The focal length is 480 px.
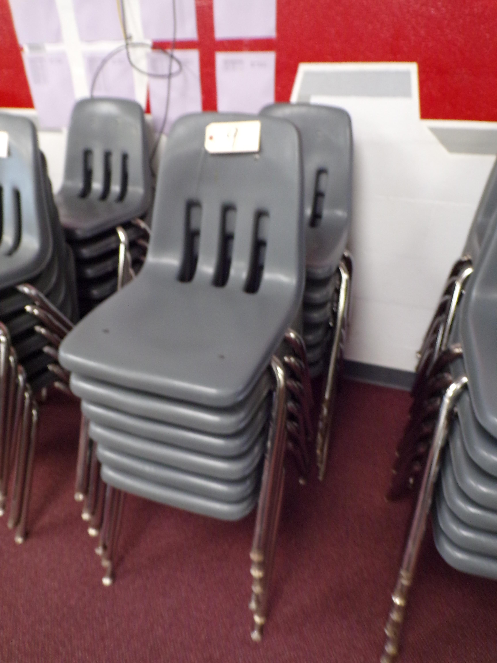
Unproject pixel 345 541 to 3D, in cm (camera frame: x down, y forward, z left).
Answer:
(56, 128, -26)

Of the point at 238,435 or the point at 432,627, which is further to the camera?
the point at 432,627

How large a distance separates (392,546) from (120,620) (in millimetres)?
708

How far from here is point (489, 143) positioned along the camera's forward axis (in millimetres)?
1359

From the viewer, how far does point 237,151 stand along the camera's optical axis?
3.51ft

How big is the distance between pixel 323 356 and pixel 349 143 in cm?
61

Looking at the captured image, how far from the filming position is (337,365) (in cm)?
143

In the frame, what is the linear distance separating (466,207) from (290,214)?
733 millimetres

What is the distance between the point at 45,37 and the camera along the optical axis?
5.64 ft

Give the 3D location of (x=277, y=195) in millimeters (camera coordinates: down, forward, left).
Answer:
(-300, 1050, -65)

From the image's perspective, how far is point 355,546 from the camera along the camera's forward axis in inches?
50.0

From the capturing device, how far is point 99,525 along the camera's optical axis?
1.23 meters

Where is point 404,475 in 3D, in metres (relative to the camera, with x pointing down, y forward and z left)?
(0.36, 1.20, -0.39)

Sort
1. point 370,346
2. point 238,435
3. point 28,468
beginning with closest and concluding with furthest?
point 238,435, point 28,468, point 370,346

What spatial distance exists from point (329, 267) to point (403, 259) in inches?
21.6

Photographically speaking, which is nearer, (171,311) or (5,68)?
(171,311)

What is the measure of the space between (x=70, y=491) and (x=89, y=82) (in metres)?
1.44

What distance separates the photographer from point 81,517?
136 cm

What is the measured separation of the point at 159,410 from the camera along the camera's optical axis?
2.80ft

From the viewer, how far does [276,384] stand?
3.05 feet

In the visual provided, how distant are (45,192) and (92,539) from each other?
0.93 metres

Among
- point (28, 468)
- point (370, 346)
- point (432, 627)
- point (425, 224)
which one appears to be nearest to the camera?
point (432, 627)

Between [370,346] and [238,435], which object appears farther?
[370,346]
